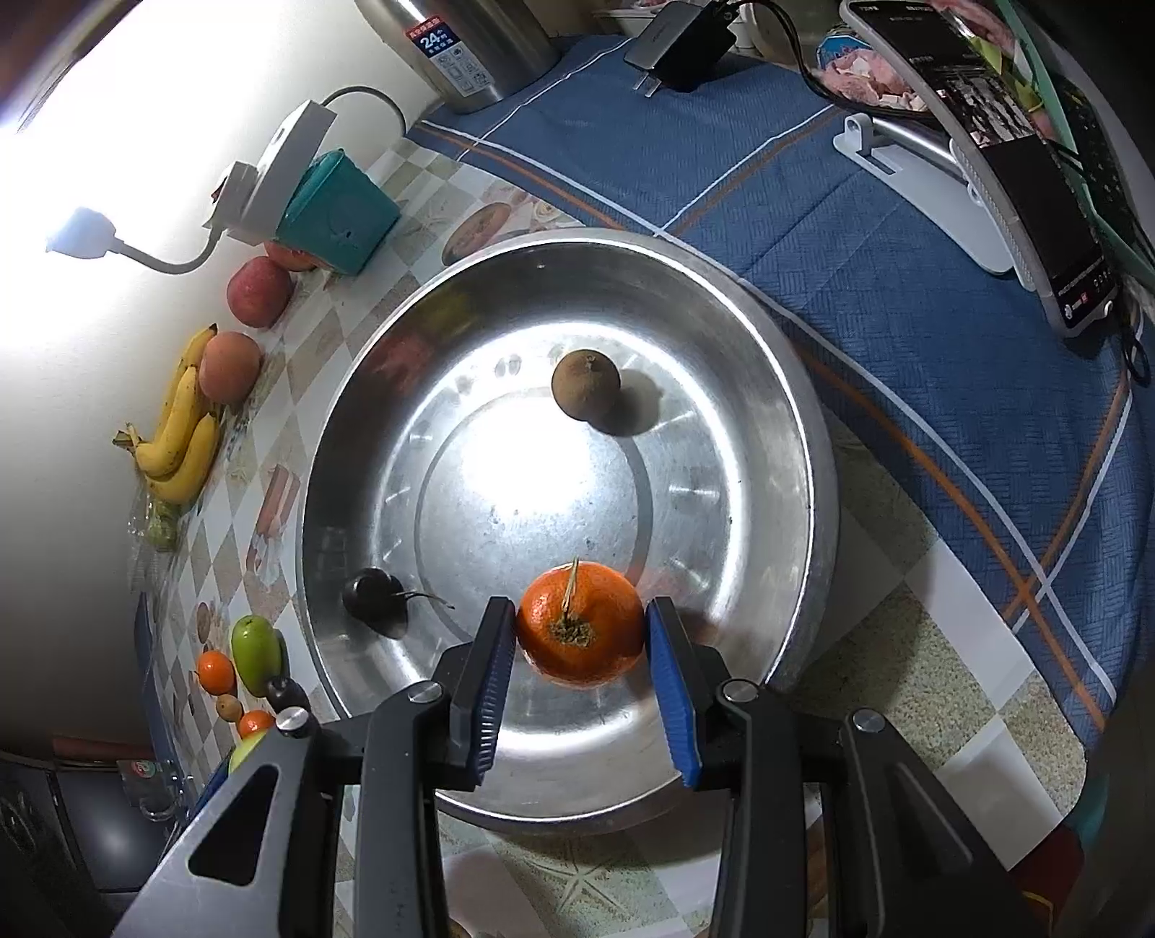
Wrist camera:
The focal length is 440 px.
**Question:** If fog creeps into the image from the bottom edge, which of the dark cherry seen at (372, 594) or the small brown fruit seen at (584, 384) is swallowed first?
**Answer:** the dark cherry

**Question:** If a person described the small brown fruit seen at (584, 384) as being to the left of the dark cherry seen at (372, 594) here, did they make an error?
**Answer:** yes

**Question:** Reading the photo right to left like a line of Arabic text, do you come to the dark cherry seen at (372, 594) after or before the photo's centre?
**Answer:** after

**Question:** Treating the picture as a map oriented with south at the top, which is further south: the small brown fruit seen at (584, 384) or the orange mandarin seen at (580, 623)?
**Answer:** the small brown fruit

